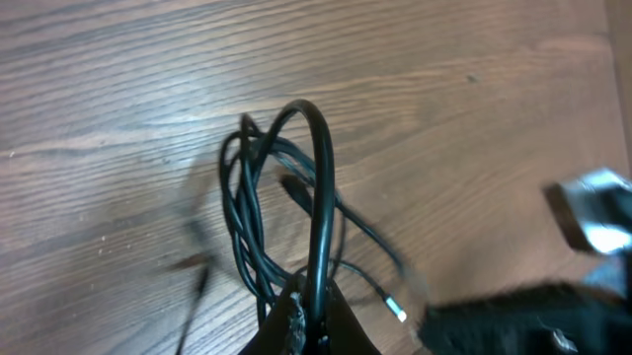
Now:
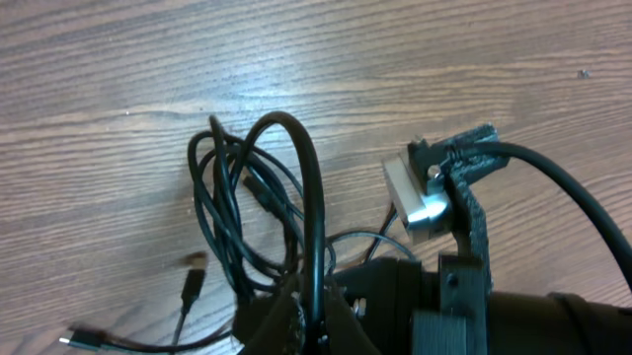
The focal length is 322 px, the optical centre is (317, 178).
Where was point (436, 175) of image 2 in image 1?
moved
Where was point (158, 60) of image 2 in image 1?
[45, 94]
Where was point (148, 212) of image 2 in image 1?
[50, 260]
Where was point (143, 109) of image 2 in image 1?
[32, 149]
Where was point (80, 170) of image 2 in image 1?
out of view
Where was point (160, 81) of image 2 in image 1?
[50, 117]
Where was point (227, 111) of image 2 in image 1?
[133, 142]
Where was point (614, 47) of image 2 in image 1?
[493, 54]
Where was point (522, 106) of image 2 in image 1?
[425, 111]
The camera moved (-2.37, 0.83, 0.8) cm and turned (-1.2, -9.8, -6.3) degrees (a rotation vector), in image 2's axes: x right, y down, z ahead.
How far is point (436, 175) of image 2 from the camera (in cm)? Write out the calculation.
Same point in image 1: it moved, so can't triangulate
Depth by eye ~ 14.7 cm
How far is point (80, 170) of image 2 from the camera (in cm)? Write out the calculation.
Same point in image 1: out of view, so can't triangulate
Depth by eye ~ 25.3 cm
